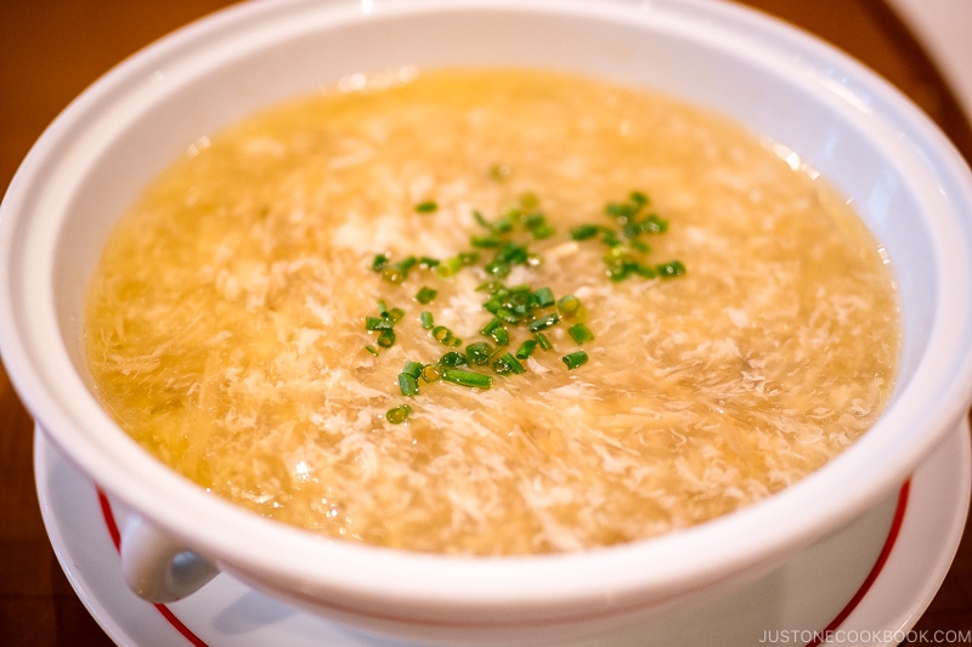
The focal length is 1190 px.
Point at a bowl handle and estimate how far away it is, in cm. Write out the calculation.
Pixel: (160, 563)
Edges: (122, 537), (198, 588)
Span in pixels = √((198 − 122)² + (588 − 537)²) = 92 px
Actual span ≈ 2.1 cm
Distance from the camera = focal length × actual span / span in pixels = 1190 × 2.1 / 92 = 27.2 cm
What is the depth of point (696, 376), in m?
0.337
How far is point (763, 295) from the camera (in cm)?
36.3
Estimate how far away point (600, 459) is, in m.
0.311
